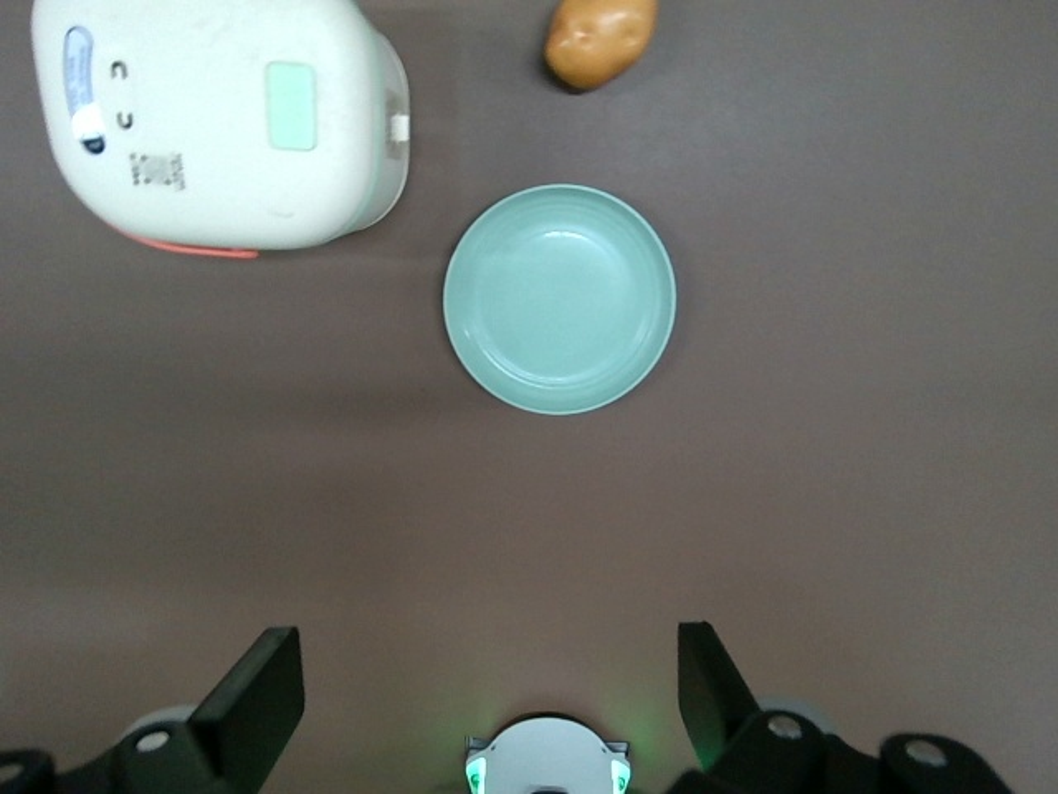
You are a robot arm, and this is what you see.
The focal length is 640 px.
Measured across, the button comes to 2.6 centimetres.
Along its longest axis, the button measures 4.5 centimetres.
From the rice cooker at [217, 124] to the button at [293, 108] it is 4.4 centimetres.
